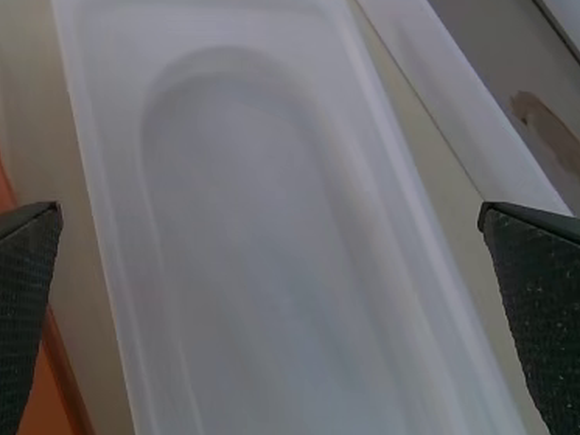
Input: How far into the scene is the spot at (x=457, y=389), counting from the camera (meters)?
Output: 0.171 m, roughly.
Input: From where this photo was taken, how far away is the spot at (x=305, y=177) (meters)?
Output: It's 0.175 m away.
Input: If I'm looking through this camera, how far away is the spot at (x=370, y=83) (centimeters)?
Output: Estimated at 19.7 cm.
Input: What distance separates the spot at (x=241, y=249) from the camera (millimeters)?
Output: About 157 mm.
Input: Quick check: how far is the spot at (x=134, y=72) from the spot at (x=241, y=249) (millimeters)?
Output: Best guess: 57 mm.
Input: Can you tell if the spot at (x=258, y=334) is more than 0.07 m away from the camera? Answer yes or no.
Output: Yes.
